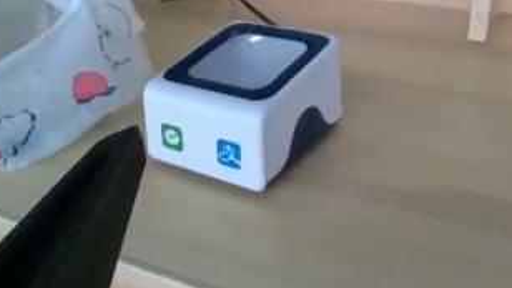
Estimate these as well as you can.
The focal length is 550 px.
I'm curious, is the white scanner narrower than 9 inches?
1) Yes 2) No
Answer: 1
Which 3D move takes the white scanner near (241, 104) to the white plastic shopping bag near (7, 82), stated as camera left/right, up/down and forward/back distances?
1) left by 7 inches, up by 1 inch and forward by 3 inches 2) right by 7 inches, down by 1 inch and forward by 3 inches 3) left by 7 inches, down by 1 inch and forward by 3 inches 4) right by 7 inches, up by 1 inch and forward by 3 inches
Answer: 1
